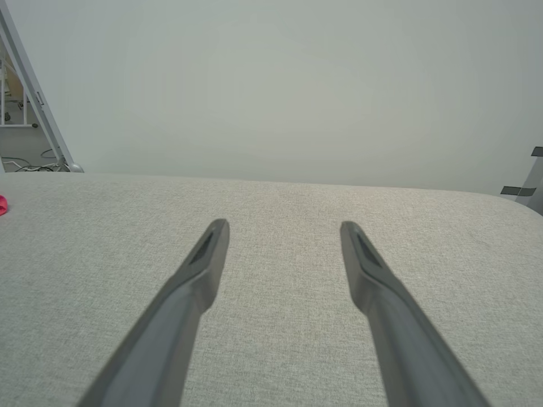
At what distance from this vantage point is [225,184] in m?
0.470

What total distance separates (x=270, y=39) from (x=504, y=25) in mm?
406

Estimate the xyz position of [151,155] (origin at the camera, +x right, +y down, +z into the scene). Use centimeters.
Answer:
(-33.0, -13.1, 76.2)

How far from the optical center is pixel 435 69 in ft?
1.639

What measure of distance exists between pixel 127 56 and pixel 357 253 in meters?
0.725

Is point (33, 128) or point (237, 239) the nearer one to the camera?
point (237, 239)

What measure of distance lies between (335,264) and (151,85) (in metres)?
0.599

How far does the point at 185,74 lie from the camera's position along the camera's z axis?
0.612 meters

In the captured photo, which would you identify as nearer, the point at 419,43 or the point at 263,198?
the point at 263,198

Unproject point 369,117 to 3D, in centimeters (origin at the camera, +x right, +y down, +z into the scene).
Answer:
(20.6, -18.0, 57.5)

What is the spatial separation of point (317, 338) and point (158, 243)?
210mm

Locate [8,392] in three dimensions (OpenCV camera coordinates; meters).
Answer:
(-0.202, 0.146, 0.202)

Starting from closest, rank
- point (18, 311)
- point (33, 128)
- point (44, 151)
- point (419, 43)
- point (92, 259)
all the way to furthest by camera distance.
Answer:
point (18, 311), point (92, 259), point (419, 43), point (44, 151), point (33, 128)

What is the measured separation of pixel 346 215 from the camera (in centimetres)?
38.1

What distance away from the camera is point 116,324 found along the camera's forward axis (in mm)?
246

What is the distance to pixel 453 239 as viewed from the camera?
1.110 ft

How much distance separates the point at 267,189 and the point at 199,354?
0.909ft

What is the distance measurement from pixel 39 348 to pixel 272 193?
0.321 m

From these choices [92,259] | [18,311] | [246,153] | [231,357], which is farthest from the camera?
[246,153]

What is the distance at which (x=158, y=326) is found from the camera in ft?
0.213

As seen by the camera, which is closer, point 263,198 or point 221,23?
point 263,198

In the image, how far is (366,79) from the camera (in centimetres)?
53.7

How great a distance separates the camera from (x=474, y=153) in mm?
566
